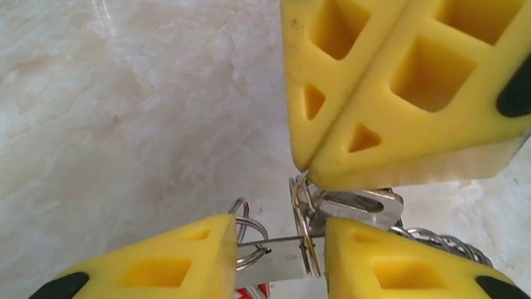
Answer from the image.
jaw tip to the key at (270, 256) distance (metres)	0.016
